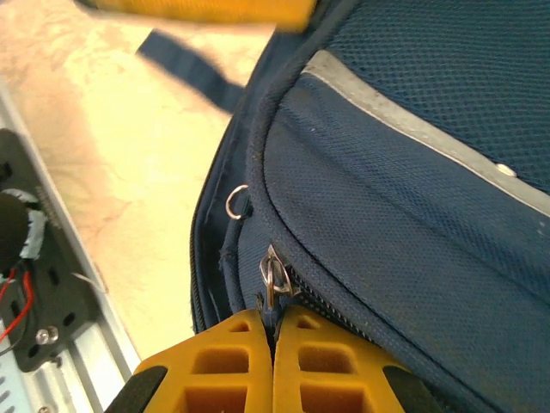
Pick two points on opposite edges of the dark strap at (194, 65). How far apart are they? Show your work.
Real span: about 2.4 cm
Edges: (184, 81), (201, 56)
Apparent span = sqrt((201 - 184)^2 + (81 - 56)^2) = 30 px
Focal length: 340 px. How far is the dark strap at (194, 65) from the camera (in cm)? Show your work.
Distance from the camera = focal length * real span / apparent span = 340 * 2.4 / 30 = 27.2 cm
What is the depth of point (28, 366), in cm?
23.6
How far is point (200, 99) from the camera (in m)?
0.249
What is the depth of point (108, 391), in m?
0.220
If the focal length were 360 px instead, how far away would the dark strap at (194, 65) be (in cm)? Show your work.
Distance from the camera = focal length * real span / apparent span = 360 * 2.4 / 30 = 28.8 cm
